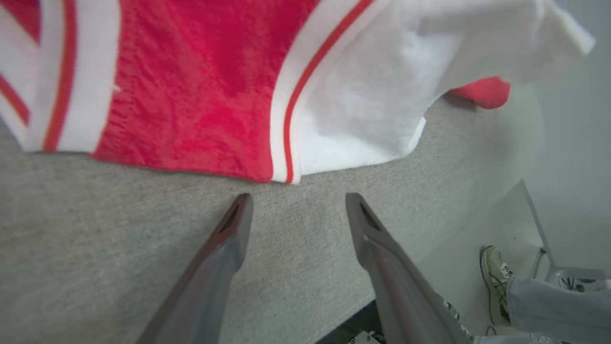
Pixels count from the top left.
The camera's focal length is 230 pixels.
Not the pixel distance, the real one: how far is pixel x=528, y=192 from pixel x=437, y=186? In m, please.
1.105 meters.
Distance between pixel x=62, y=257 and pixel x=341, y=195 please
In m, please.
0.122 meters.
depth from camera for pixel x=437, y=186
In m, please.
0.194 meters.
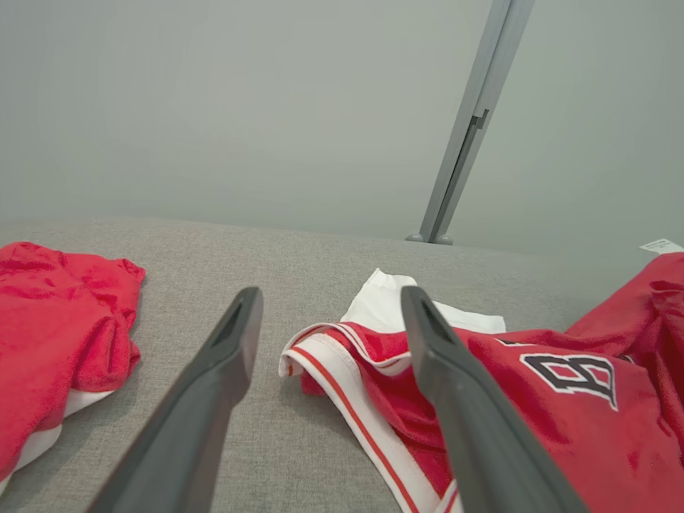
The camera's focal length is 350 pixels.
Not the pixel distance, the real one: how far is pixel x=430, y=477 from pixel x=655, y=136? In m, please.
0.841 meters.
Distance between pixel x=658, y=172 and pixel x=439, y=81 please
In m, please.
0.528 meters.
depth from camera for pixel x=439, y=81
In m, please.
0.608 meters.
